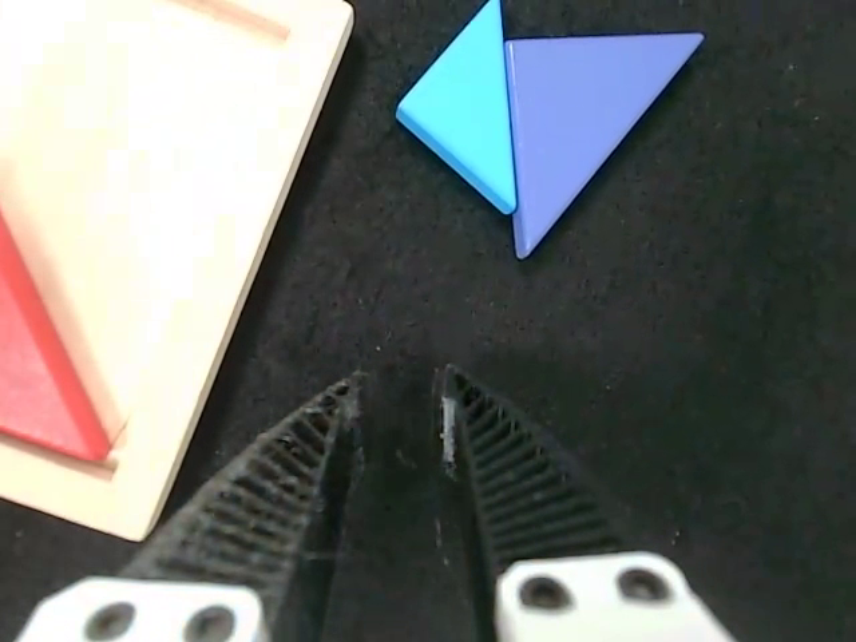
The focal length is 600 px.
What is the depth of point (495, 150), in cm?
13.8
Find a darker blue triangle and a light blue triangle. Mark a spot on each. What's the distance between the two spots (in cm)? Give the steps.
Darker blue triangle: at (589, 107), depth ≈ 14.2 cm
Light blue triangle: at (468, 99), depth ≈ 13.8 cm
Gap in the image plane ≈ 2.8 cm
Depth gap = 14.2 - 13.8 = 0.4 cm
Total distance = sqrt(gap in the image plane^2 + depth gap^2) = sqrt(2.8^2 + 0.4^2) = 2.8 cm
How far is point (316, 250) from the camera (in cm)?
14.1
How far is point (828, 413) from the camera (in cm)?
15.8
